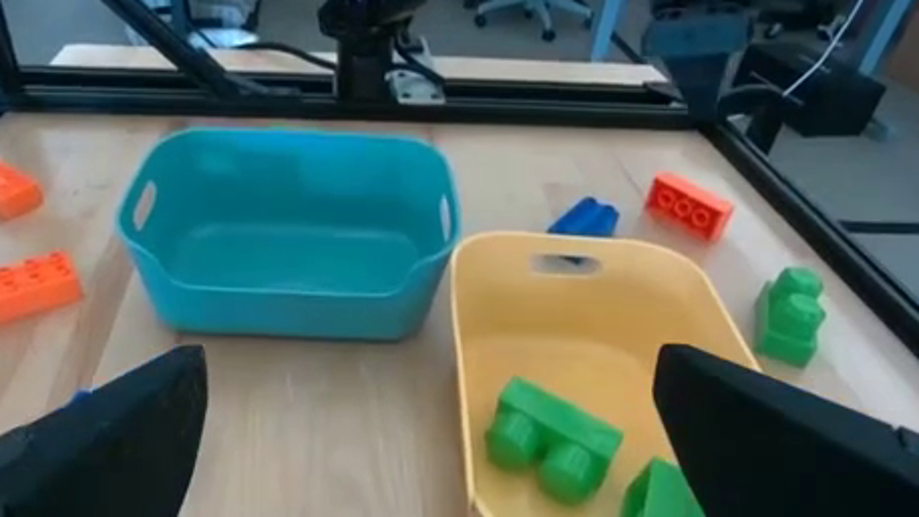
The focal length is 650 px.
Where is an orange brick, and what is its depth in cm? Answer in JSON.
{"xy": [680, 204], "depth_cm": 53.0}
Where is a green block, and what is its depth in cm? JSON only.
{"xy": [541, 433], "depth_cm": 32.8}
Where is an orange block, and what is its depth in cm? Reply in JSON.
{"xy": [33, 286], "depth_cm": 40.6}
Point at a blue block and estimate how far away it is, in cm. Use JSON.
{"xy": [592, 218], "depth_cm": 49.7}
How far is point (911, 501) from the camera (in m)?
0.061
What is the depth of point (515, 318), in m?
0.401
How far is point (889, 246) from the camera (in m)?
2.018
